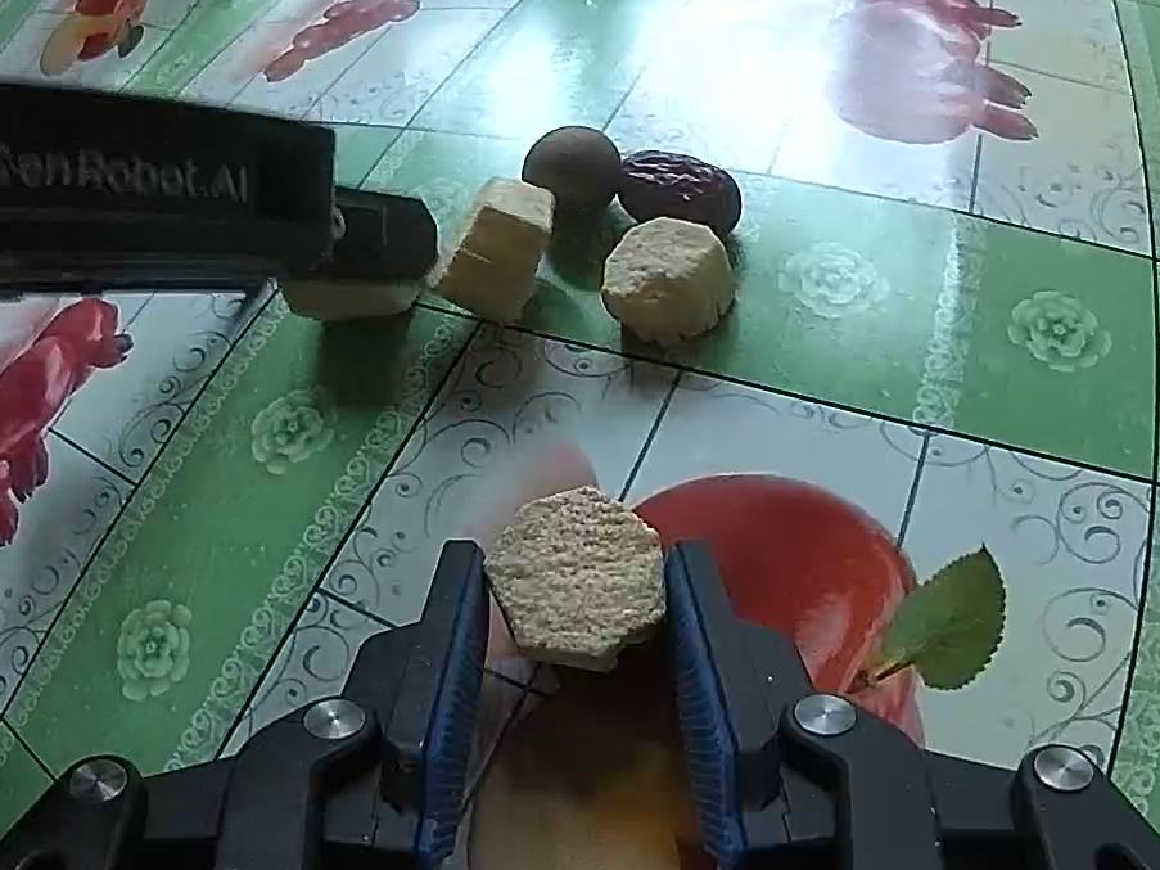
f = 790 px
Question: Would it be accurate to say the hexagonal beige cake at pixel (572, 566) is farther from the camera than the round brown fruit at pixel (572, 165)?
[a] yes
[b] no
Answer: [b]

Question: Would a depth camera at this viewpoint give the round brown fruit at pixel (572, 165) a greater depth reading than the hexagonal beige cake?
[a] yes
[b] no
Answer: [a]

